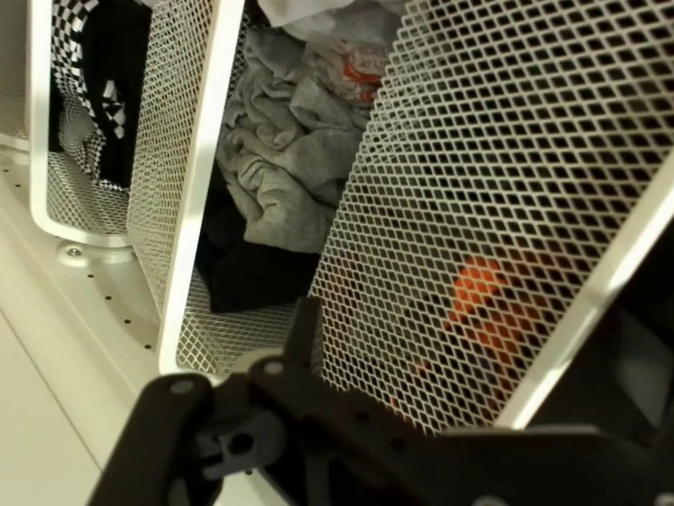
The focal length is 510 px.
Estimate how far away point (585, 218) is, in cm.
15.4
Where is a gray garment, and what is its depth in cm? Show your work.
Location: (291, 128)
Opposite edges: (260, 243), (309, 70)
Apparent span = √((309 - 260)² + (243 - 70)²) = 180 px
True span ≈ 12.6 cm
Depth = focal length · true span / apparent span = 510 · 12.6 / 180 = 35.7 cm
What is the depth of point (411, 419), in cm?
22.4
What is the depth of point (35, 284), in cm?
41.7
